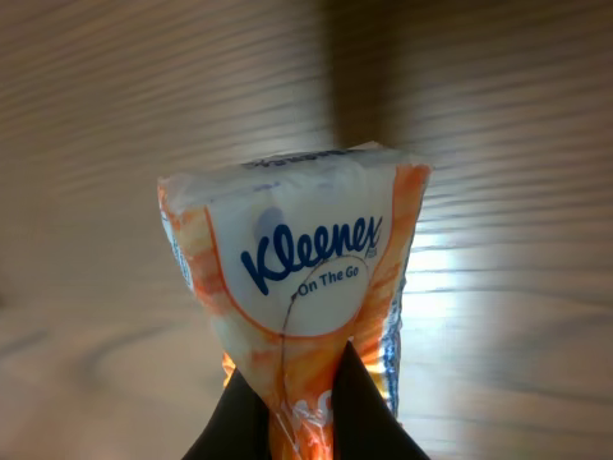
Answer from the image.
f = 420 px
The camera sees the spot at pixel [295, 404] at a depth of 69mm.
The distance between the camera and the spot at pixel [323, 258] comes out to 65mm.
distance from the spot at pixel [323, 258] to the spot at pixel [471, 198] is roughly 96mm
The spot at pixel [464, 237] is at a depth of 151mm.
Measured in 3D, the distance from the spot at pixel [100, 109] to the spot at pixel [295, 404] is 140mm.
